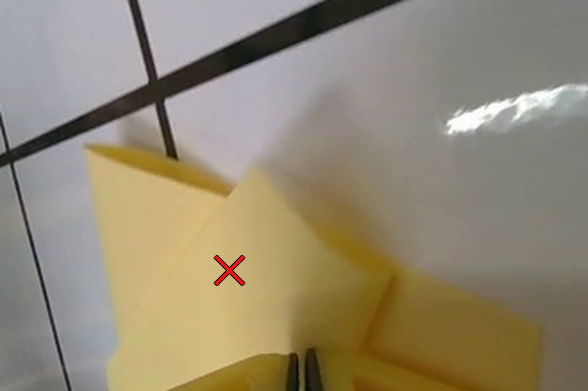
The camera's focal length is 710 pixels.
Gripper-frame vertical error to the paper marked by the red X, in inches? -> 0.1 in up.
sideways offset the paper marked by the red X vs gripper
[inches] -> About 0.5 in to the left.
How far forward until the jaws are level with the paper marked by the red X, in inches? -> Still 0.8 in.
